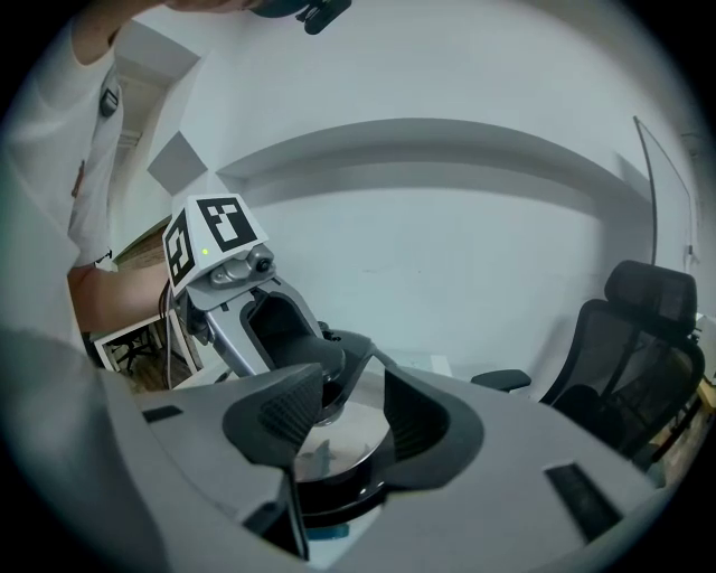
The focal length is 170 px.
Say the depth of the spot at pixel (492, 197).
~44.8 cm
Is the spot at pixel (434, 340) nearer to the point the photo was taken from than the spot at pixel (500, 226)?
No
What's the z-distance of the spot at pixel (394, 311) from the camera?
~60.9 cm
